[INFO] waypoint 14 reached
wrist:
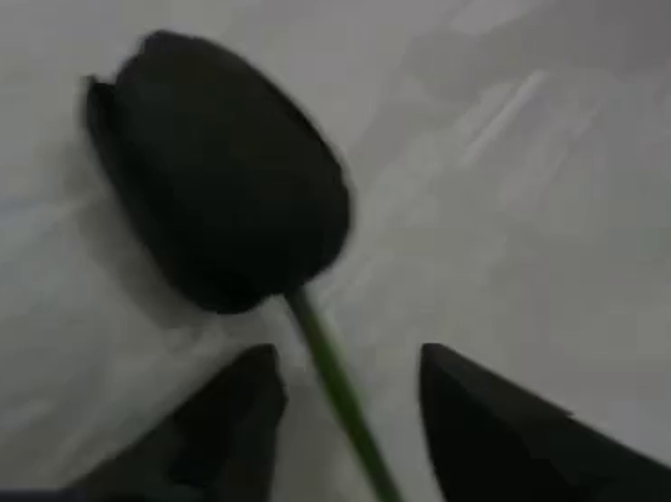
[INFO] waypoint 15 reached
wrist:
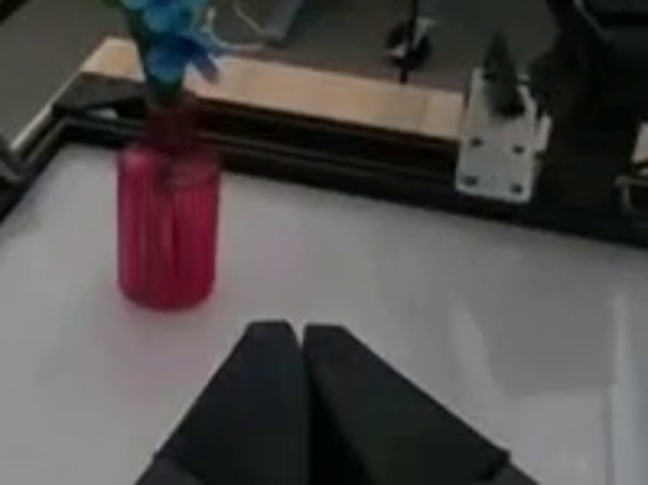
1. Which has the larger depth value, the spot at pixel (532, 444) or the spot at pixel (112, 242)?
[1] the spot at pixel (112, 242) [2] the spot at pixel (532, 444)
1
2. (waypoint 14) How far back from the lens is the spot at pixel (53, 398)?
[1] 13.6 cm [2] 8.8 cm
2
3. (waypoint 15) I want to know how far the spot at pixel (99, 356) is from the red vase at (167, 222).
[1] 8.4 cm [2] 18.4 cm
1
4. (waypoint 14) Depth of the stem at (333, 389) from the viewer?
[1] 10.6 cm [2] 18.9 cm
1
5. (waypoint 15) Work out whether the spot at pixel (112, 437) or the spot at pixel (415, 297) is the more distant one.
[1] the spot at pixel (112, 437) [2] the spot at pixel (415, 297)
2
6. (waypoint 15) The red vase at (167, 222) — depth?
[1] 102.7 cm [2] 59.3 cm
2
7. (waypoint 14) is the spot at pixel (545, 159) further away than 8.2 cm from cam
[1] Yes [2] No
1
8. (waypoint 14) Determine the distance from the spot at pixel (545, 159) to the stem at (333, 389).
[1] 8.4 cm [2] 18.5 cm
1
